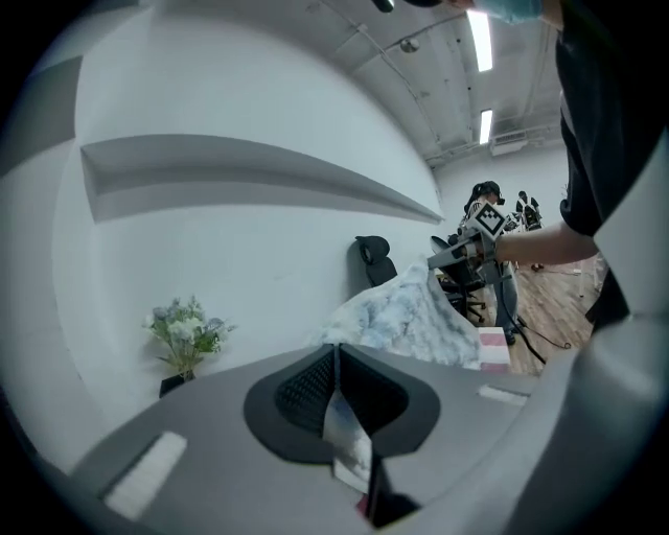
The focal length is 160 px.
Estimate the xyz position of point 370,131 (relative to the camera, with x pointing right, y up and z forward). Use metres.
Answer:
(0.309, 1.130, 1.055)

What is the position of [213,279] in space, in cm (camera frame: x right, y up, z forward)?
(-36.9, -4.0, 41.7)

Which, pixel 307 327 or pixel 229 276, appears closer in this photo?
pixel 229 276

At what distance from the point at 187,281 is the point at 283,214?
0.43 meters

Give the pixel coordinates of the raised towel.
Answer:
(409,315)

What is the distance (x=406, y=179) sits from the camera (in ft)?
4.75

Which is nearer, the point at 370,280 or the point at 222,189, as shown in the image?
the point at 222,189

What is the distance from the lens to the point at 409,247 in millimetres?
1604

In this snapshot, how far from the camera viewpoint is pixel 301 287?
2.089ft

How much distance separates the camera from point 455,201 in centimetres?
346.4

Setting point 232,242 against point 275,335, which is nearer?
point 232,242

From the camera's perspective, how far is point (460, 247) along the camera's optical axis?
26.0 cm

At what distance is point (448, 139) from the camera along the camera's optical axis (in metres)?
2.51

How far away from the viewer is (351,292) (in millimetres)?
849

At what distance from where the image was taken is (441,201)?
12.285 ft

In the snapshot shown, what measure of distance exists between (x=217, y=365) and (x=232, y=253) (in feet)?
1.19

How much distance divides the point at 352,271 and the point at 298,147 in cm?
65.1

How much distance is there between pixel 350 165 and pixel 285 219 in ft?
1.46
